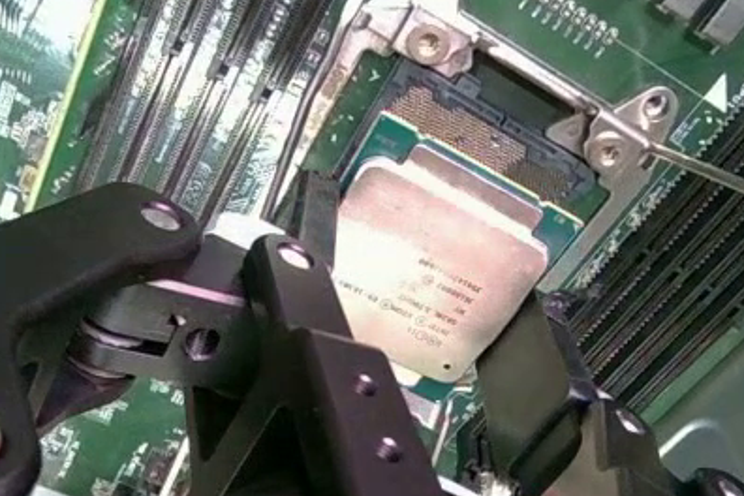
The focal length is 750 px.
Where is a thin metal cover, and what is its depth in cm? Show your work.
Position in the image: (438, 269)
Edge pixels: (340, 210), (513, 313)
Size in pixels = sqrt((513 - 340)^2 + (313 - 210)^2) = 201 px
Real size ≈ 4.1 cm
Depth = focal length * real size / size in pixels = 750 * 4.1 / 201 = 15.3 cm
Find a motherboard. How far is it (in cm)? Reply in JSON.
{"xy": [96, 25], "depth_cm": 12.4}
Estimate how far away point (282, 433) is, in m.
0.088
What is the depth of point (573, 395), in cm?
12.4
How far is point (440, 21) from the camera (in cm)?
14.8
